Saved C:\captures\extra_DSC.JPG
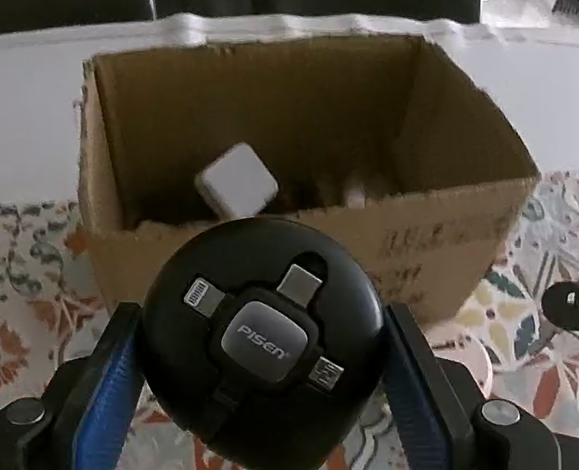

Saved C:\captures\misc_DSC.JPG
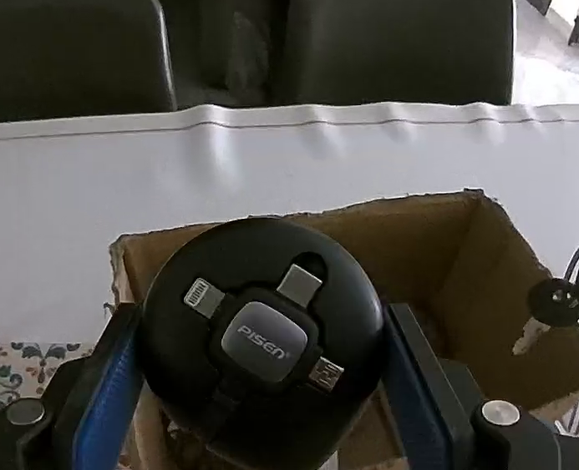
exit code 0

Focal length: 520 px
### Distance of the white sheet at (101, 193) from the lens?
~49.1 cm

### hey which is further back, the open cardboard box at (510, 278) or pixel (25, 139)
pixel (25, 139)

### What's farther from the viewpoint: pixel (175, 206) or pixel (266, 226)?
pixel (175, 206)

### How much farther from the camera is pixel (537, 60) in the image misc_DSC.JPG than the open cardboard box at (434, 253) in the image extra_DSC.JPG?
202.3 cm

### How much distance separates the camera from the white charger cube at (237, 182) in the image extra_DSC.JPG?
~34.6 cm

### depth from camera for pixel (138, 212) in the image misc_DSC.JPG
~48.0 cm

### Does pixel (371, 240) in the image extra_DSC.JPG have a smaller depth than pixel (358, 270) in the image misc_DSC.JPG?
no

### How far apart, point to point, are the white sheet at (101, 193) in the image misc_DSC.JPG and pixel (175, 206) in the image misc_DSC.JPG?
~8.0 cm

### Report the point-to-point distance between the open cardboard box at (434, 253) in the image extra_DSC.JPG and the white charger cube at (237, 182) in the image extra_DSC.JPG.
~14.4 cm

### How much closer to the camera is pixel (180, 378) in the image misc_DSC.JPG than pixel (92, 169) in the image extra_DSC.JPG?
13.8 cm

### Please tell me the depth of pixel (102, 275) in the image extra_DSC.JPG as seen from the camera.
~21.8 cm

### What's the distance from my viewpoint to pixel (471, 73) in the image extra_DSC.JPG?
~58.4 cm

